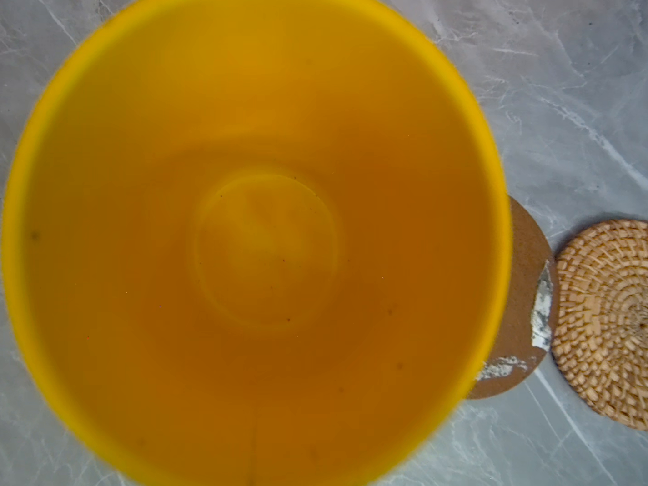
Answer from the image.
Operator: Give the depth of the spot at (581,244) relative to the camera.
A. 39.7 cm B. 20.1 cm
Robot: B
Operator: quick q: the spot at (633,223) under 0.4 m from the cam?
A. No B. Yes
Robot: B
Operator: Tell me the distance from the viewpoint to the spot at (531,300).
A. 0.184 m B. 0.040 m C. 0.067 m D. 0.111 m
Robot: A
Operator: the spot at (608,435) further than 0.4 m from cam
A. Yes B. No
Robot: B
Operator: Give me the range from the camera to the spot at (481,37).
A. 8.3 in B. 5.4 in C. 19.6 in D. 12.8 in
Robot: A
